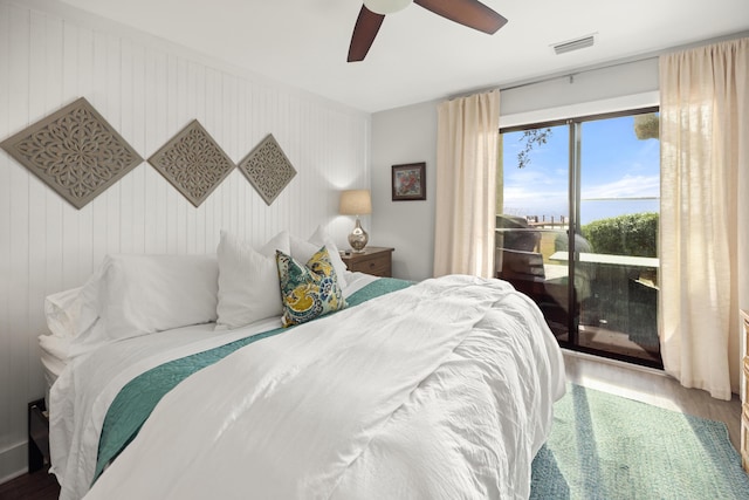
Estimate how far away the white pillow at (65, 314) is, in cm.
174.8
